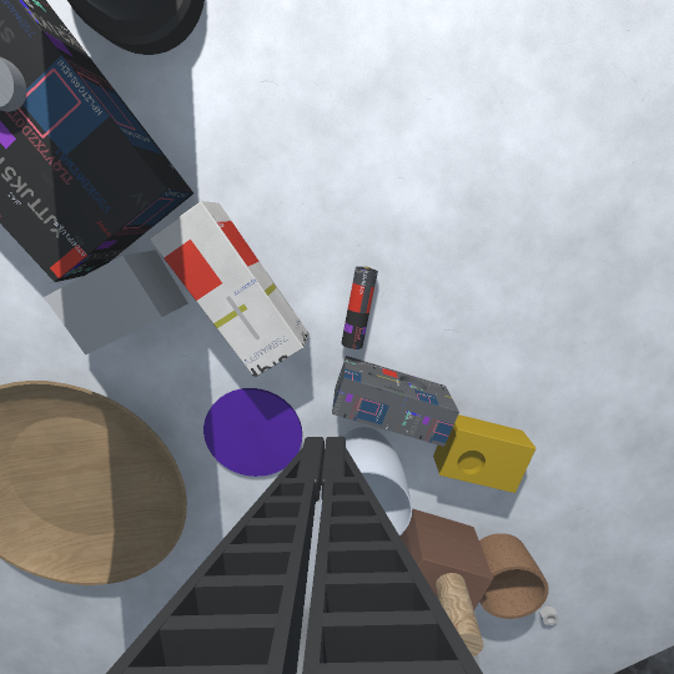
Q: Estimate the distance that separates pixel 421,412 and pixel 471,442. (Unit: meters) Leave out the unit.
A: 0.06
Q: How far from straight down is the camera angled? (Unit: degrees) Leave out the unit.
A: 17
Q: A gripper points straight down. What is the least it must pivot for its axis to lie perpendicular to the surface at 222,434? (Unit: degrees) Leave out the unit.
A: 0
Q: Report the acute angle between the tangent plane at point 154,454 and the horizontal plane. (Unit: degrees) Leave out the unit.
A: 20
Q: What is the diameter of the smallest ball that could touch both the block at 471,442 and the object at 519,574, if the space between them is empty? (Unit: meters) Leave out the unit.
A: 0.07
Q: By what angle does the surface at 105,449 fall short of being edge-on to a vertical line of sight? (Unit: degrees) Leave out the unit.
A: 90
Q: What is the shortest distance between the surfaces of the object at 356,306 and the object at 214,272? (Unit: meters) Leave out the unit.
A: 0.03
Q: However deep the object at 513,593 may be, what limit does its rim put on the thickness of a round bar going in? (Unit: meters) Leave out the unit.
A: 0.06
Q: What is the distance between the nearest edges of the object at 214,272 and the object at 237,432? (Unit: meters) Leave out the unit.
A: 0.03
